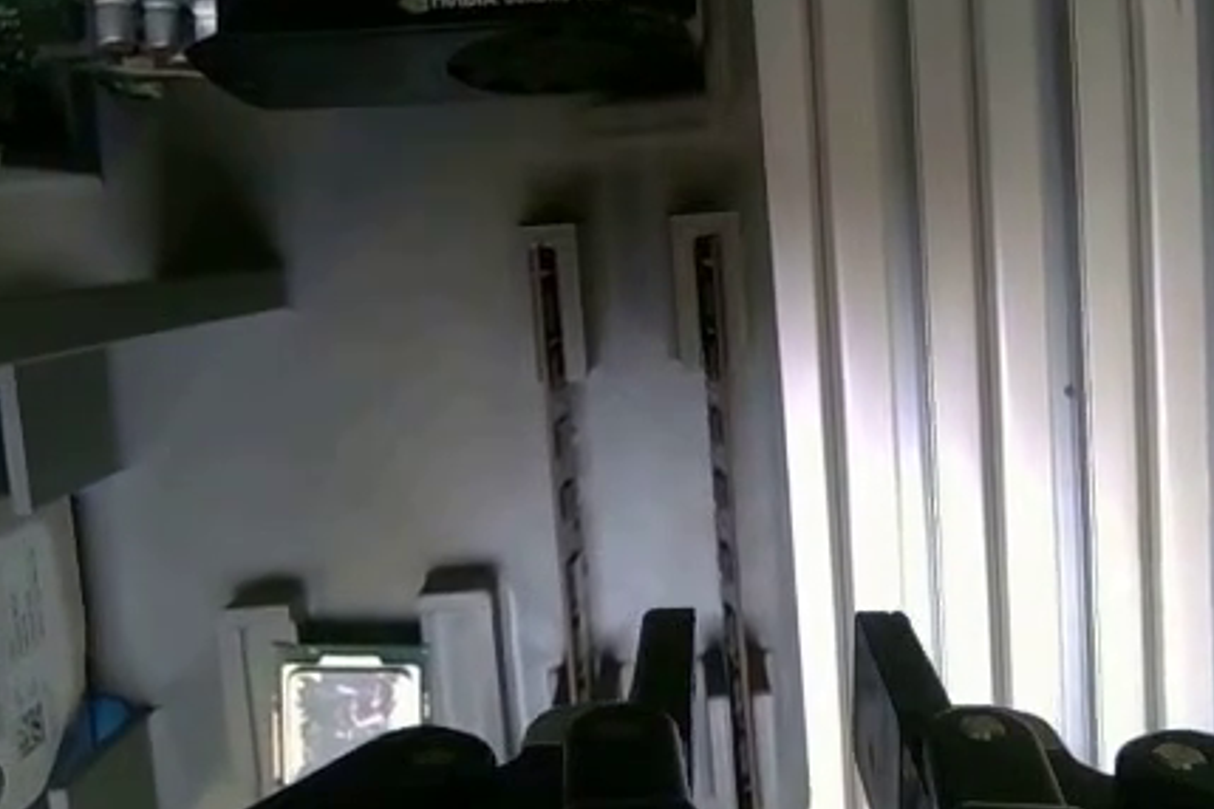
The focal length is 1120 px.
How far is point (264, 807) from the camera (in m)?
0.096
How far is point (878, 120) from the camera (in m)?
0.272
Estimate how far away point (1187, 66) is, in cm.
27.4
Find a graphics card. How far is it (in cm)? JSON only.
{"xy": [445, 35], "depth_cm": 19.4}
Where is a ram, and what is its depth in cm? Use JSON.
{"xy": [723, 547], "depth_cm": 27.5}
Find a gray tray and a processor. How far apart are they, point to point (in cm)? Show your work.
Gray tray: at (360, 431), depth ≈ 27.0 cm
Processor: at (349, 708), depth ≈ 26.3 cm
Gap across the image ≈ 6.5 cm
Depth gap = 27.0 − 26.3 = 0.7 cm
Straight-line distance = √(gap across the image² + depth gap²) = √(6.5² + 0.7²) = 6.5 cm
